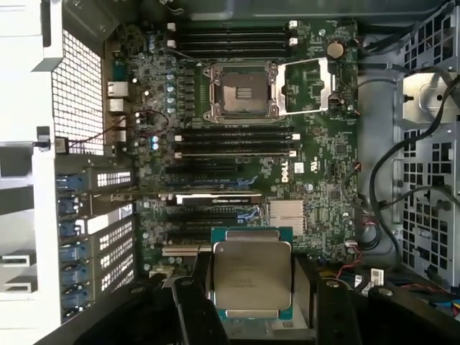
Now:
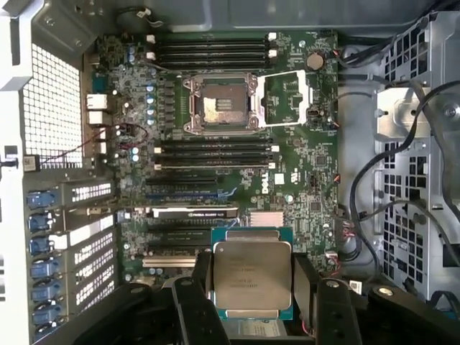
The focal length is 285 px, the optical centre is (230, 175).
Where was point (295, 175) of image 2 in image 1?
[314, 164]
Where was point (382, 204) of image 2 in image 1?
[401, 193]
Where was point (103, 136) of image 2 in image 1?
[123, 124]
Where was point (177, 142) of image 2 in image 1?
[197, 131]
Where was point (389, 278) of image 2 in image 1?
[410, 267]
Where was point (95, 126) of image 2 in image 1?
[116, 114]
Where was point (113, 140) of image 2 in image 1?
[132, 129]
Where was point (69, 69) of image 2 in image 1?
[92, 55]
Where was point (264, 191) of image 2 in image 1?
[283, 180]
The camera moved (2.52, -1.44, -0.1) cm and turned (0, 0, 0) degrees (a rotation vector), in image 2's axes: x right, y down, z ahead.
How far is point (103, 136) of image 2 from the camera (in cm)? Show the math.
Same point in image 1: (123, 124)
Lens distortion: small
Corrected for the turn = (123, 124) rotated by (0, 0, 0) degrees = (123, 124)
Shift in x = 123 - 103 = 20 px
Pixels from centre = 123 - 230 = -107 px
Depth = (focal length * move right - pixels from centre * move ahead) / shift = (285 * 2.52 - (-107) * (-0.1)) / 20 = (718.2 - 10.7) / 20 = 707.5 / 20 = 35.4 cm
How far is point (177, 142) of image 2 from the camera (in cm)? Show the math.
Same point in image 1: (197, 131)
Lens distortion: small
Corrected for the turn = (197, 131) rotated by (0, 0, 0) degrees = (197, 131)
Shift in x = 197 - 177 = 20 px
Pixels from centre = 197 - 230 = -33 px
Depth = (focal length * move right - pixels from centre * move ahead) / shift = (285 * 2.52 - (-33) * (-0.1)) / 20 = (718.2 - 3.3) / 20 = 714.9 / 20 = 35.7 cm
